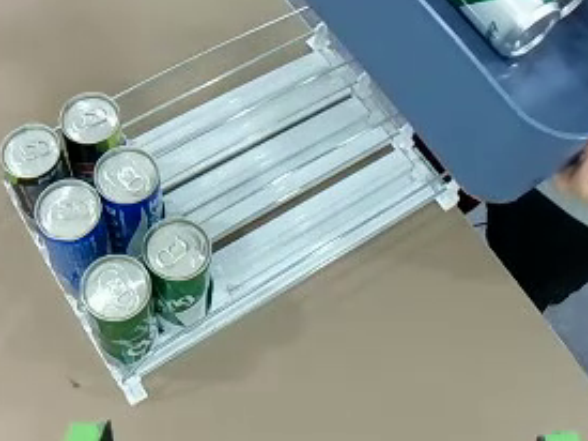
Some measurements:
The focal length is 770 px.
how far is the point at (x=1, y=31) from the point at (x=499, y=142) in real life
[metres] Measured in 3D, the distance from the point at (x=499, y=142) to the point at (x=1, y=31) is 0.589 metres.
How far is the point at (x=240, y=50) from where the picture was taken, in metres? The distance from the camera to the point at (x=240, y=50) is 0.828 metres.
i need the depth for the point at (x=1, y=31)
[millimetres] Looking through the camera, the point at (x=1, y=31) is about 805 millimetres away.
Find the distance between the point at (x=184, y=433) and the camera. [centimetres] From where the picture was taken, the point at (x=184, y=433) is about 64.4 centimetres away.
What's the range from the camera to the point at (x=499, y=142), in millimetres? Relative to the camera, the point at (x=499, y=142) sits at a depth of 472 millimetres.
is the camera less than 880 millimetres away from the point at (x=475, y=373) yes
